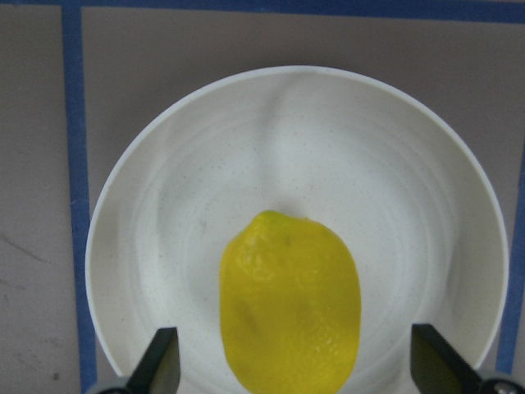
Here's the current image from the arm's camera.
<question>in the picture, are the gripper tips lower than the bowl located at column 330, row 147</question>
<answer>Yes</answer>
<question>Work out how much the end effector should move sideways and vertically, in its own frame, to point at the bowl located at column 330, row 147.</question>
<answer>Right by 2.1 cm and up by 7.9 cm</answer>
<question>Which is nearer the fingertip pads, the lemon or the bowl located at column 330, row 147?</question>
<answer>The lemon</answer>
